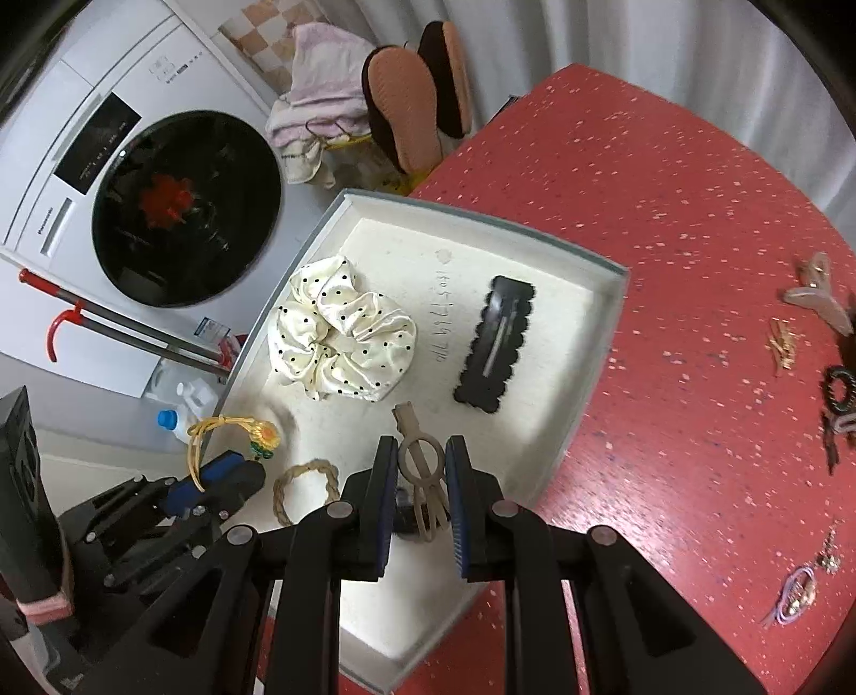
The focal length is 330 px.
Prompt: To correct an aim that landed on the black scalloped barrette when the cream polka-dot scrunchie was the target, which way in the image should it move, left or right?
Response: Left.

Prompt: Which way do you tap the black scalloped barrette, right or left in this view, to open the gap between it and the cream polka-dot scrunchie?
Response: Right.

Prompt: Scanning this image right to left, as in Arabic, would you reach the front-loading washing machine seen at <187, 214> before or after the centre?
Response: After.

